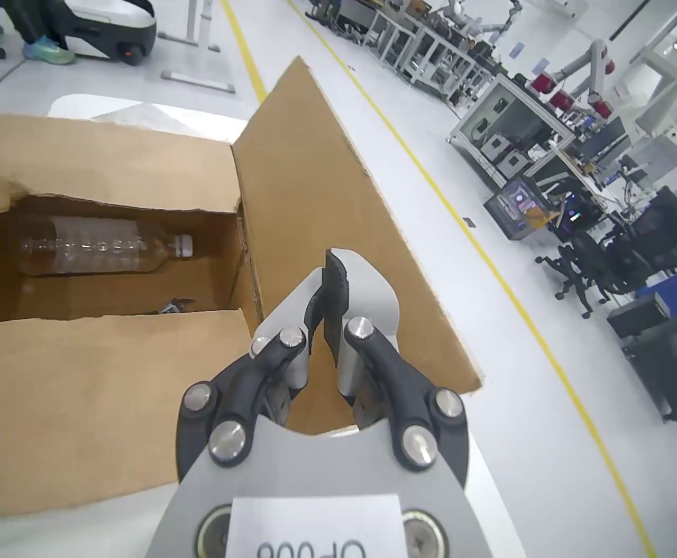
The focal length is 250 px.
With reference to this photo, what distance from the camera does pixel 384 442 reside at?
6.2 cm

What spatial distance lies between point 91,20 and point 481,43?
198.87 inches

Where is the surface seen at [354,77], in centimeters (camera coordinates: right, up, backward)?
(26.4, 228.3, -288.1)

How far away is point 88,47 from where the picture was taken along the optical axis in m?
1.30

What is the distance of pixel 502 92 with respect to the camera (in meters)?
2.64

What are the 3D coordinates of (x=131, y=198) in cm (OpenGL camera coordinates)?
(-16.2, 6.0, -20.0)

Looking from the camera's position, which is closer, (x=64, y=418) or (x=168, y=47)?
(x=64, y=418)

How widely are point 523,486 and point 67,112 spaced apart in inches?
77.54

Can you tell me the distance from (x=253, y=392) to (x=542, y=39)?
22.566 ft

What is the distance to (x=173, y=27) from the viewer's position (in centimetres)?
184.5

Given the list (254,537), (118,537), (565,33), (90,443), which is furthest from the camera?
(565,33)

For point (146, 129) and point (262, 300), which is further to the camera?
point (146, 129)

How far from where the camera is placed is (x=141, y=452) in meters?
0.13

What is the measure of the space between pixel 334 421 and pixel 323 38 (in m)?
4.45

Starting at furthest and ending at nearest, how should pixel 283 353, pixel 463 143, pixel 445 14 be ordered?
pixel 445 14 → pixel 463 143 → pixel 283 353

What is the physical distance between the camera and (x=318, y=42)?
9.991ft

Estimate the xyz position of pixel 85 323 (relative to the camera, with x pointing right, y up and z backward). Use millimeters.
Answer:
(-176, -36, -173)

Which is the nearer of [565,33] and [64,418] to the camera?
[64,418]

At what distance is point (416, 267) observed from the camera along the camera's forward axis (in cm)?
13.7

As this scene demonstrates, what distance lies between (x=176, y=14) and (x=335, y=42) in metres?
2.21

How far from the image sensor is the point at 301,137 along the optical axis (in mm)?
212

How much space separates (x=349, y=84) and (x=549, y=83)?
2.18 metres

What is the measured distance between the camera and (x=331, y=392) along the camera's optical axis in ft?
0.48
